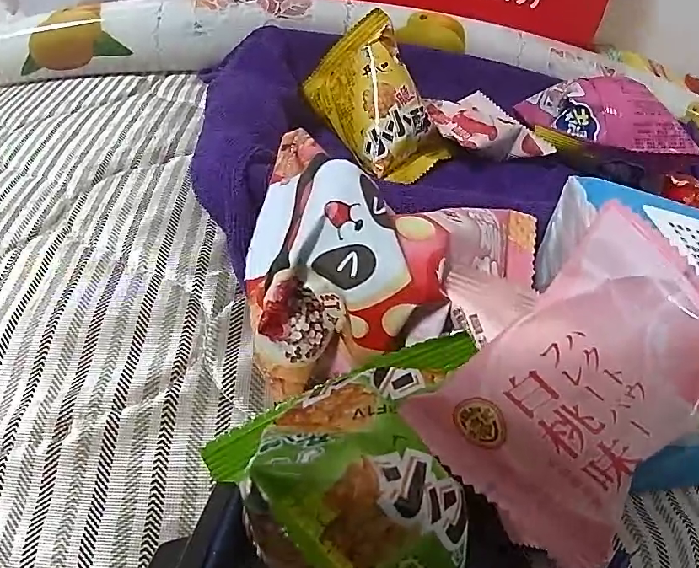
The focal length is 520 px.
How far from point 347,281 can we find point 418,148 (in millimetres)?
144

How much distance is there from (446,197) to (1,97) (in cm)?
31.8

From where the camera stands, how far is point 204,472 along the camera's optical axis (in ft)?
0.407

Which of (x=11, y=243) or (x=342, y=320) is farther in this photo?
(x=11, y=243)

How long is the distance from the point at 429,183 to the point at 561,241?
0.303 ft

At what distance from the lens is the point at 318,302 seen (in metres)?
0.121

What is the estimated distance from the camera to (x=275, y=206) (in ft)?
0.437

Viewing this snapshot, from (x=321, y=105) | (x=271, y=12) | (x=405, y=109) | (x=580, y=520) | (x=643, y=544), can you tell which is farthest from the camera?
(x=271, y=12)

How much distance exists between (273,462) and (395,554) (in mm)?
26

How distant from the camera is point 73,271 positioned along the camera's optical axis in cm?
17.5

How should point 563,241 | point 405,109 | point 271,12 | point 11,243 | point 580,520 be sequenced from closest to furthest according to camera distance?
1. point 580,520
2. point 563,241
3. point 11,243
4. point 405,109
5. point 271,12

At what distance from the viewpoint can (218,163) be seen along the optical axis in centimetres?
16.2

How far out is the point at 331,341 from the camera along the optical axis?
0.398 ft

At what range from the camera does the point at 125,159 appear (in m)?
0.237

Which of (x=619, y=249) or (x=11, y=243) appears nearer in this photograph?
(x=619, y=249)

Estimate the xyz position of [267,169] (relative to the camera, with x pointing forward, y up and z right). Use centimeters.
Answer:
(16.3, 3.7, -2.6)

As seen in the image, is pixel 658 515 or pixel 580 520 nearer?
pixel 580 520

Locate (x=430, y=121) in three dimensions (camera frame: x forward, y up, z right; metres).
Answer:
(0.245, 0.081, 0.039)

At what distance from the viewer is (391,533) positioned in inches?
3.00

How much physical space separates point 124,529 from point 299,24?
309 millimetres

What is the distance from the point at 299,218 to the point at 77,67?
292 mm

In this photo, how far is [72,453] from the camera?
4.74 inches

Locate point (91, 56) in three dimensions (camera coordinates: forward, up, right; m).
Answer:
(0.303, 0.164, -0.174)
